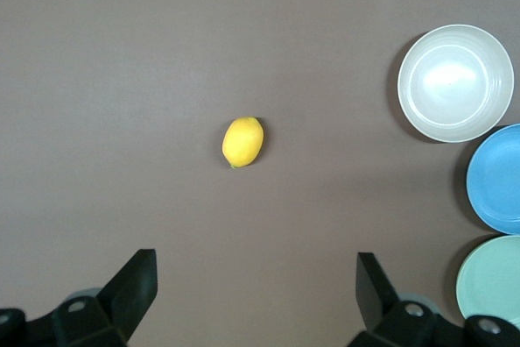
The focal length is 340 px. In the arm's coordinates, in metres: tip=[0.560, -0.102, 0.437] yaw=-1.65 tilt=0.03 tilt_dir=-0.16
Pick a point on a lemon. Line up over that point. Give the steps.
Lemon: pixel (243, 138)
Spot straight below the gripper: (272, 161)
Offset right in the picture ≈ -0.045 m
Offset up in the picture ≈ 0.045 m
Picture right, in the arm's axes = (cos(yaw), sin(yaw)) = (cos(-1.65), sin(-1.65)) = (-0.079, -0.997)
Picture up, in the arm's axes = (-sin(yaw), cos(yaw)) = (0.997, -0.079)
Move = offset right × picture right + offset up × picture up = -0.045 × (-0.079, -0.997) + 0.045 × (0.997, -0.079) = (0.048, 0.041) m
Target = tip + move = (0.560, -0.102) + (0.048, 0.041) = (0.608, -0.061) m
Distance to move = √(0.048² + 0.041²) = 0.063 m
Already lined up (within 0.02 m)? 0.063 ≥ 0.02, so no
